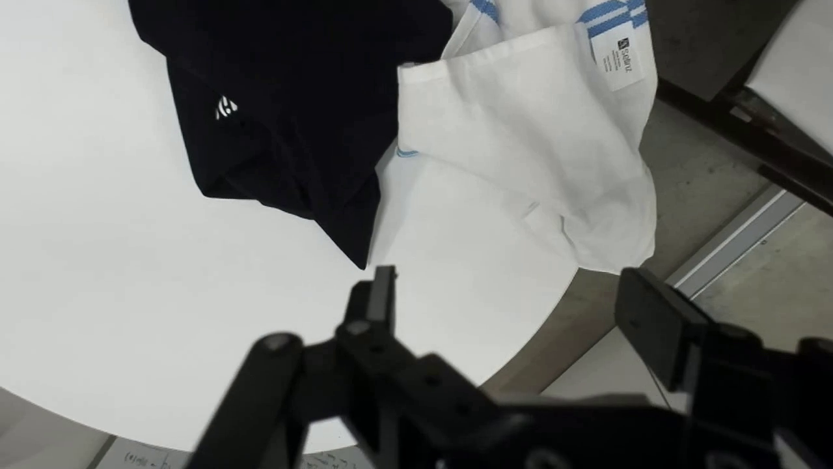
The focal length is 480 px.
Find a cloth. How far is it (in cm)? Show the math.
Location: (516, 113)
Edges: (398, 135), (640, 136)
Apparent size = sqrt((640 - 398)^2 + (136 - 135)^2) = 242 px
Physical size: about 22.3 cm
Distance = focal length * physical size / apparent size = 480 * 22.3 / 242 = 44.2 cm
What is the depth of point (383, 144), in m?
0.412
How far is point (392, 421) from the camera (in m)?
0.099
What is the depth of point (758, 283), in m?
1.132
